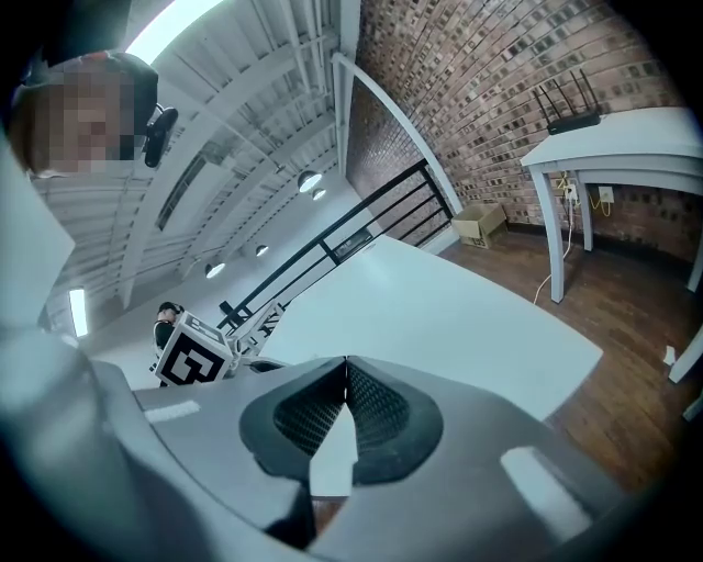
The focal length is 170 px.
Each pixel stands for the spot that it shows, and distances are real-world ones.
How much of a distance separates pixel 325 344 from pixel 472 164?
1.712m

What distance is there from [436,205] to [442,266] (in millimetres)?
2234

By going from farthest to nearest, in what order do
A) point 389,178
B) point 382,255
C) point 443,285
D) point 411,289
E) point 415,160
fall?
1. point 389,178
2. point 415,160
3. point 382,255
4. point 411,289
5. point 443,285

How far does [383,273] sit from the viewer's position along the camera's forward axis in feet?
1.277

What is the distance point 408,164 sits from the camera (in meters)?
1.916

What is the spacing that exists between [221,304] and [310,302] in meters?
3.542

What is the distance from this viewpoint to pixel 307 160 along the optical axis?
12.316 ft

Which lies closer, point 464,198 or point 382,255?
point 382,255

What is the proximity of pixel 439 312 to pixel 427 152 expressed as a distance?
1779 millimetres

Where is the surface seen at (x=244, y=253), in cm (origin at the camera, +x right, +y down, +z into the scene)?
(-331.4, -75.5, 472.6)

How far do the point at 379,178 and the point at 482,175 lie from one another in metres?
2.382

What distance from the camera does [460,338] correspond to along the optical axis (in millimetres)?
137

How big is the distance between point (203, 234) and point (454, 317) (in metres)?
4.412

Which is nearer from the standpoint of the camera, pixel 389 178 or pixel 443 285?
pixel 443 285

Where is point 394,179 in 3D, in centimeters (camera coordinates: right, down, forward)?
(46.2, -99.3, 152.3)

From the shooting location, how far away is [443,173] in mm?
1346

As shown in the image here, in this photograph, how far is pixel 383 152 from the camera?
2.196 metres

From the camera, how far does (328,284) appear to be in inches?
25.68

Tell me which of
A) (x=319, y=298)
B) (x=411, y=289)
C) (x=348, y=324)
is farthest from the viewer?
(x=319, y=298)

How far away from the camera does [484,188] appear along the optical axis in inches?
43.96

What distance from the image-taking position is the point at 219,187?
1.906 meters

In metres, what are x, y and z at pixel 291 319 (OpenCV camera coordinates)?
(-0.216, 0.161, 0.593)

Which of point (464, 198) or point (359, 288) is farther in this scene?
point (464, 198)
